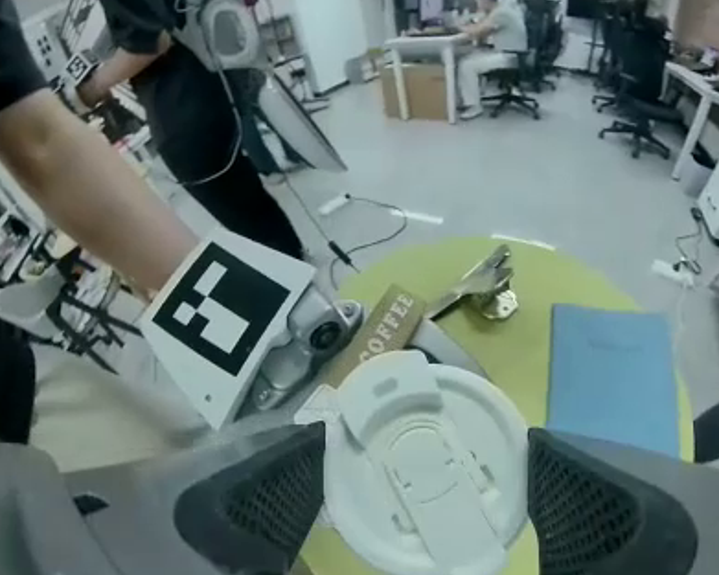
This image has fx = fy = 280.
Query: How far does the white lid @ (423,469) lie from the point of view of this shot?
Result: It's roughly 0.08 m from the lens.
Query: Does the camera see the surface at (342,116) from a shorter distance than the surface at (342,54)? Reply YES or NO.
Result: YES
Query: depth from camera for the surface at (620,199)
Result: That's 1.24 m.
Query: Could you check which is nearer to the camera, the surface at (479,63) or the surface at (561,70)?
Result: The surface at (479,63), it seems.
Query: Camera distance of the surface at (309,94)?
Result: Around 3.69 m.
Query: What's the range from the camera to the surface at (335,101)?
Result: Roughly 3.44 m.
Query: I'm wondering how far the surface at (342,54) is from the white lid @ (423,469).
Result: 4.85 m or so.
